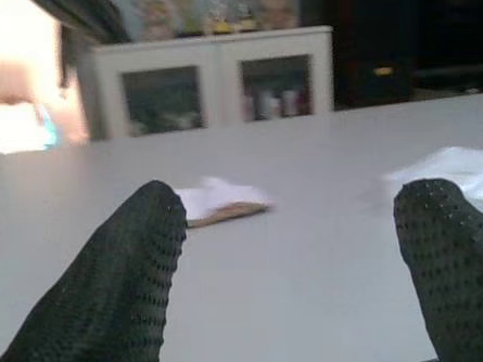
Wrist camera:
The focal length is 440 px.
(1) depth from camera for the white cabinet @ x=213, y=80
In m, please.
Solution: ~1.189m
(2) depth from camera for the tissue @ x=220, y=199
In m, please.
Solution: ~0.457m
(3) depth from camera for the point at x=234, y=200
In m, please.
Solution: ~0.452m
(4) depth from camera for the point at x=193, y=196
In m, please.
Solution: ~0.467m
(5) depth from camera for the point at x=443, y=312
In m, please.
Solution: ~0.079m
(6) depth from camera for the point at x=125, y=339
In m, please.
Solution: ~0.064m
